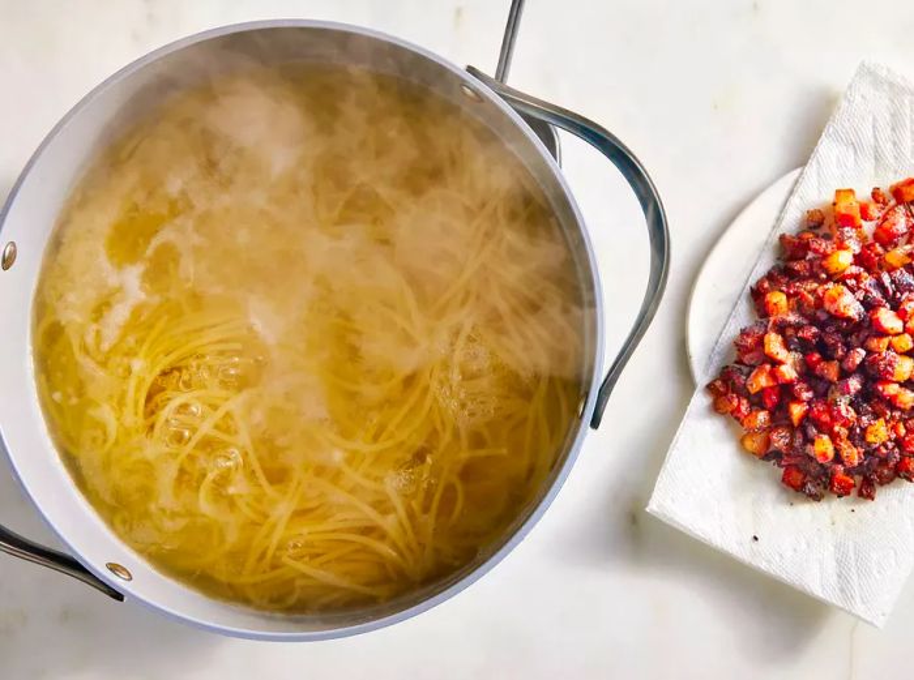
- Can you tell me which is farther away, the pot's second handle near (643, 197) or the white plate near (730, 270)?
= white plate
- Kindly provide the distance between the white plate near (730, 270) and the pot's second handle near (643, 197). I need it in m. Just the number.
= 0.117
